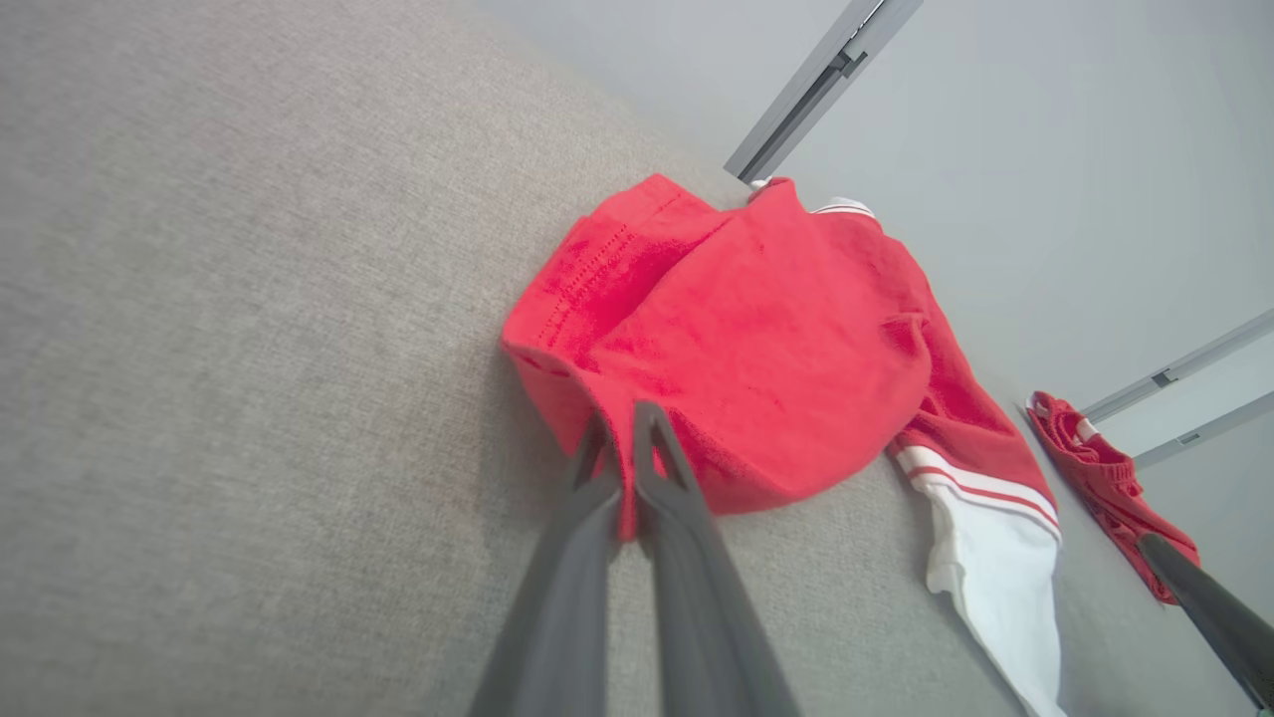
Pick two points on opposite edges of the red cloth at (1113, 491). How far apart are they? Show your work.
Physical size ≈ 4.6 cm
Opposite edges: (1088, 510), (1135, 476)
Size in the image = √((1135 − 1088)² + (510 − 476)²) = 58 px
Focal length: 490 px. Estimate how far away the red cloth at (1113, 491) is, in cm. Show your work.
Depth = focal length × physical size / size in the image = 490 × 4.6 / 58 = 38.9 cm
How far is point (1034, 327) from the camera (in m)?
0.903
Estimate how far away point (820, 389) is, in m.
0.184
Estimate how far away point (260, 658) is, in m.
0.092
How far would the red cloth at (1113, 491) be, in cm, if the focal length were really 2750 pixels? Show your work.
Depth = focal length × physical size / size in the image = 2750 × 4.6 / 58 = 218.1 cm
